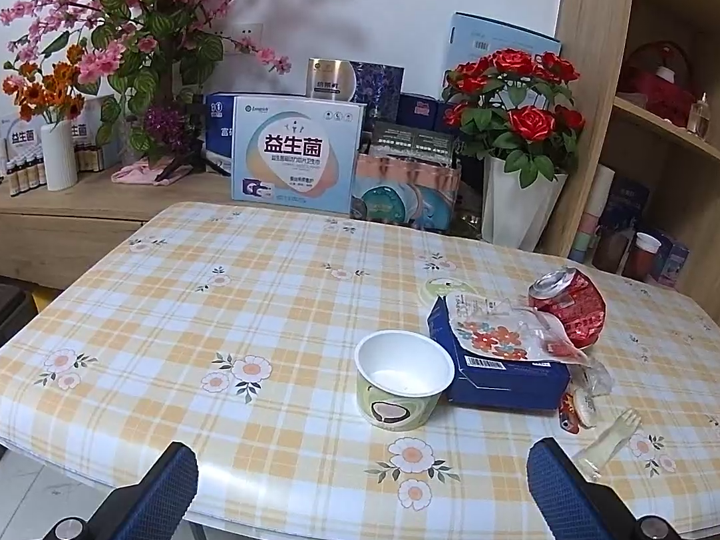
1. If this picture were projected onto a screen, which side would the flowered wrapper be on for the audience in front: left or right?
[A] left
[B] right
B
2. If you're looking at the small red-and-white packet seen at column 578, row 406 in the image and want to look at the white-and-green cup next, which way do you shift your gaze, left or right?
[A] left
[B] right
A
